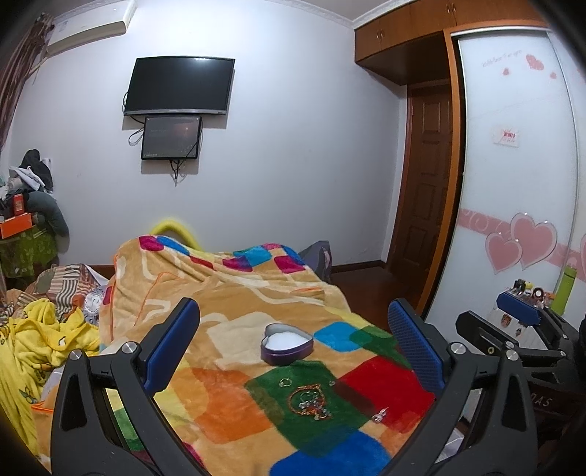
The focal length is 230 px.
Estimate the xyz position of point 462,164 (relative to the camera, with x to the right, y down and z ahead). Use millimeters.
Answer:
(908, -383, 915)

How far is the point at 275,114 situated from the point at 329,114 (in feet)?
1.507

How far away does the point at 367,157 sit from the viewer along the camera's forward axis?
1886 millimetres

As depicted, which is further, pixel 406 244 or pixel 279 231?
pixel 406 244

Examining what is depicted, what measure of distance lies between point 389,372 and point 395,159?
216.5 centimetres

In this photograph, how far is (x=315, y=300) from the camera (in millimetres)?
666

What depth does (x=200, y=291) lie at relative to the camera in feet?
1.730

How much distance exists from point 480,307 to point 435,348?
1241 mm

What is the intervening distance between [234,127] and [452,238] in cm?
153.5

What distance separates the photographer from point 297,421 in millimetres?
230

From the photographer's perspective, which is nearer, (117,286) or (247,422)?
(247,422)

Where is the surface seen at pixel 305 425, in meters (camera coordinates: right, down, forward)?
(0.016, 0.257, 0.224)

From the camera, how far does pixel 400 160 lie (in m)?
2.000

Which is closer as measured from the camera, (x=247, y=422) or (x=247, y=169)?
(x=247, y=422)

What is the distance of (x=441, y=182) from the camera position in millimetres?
1596

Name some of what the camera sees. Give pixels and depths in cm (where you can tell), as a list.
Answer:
- gold bracelet (308,400)
- sliding wardrobe door (513,183)
- purple heart-shaped tin (286,344): 39.1 cm
- wooden floor (370,286): 192.5 cm
- yellow garment (40,337)
- patchwork blanket (227,304): 50.1 cm

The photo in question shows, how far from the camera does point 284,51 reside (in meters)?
1.302

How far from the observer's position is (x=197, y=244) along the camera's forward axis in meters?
1.500
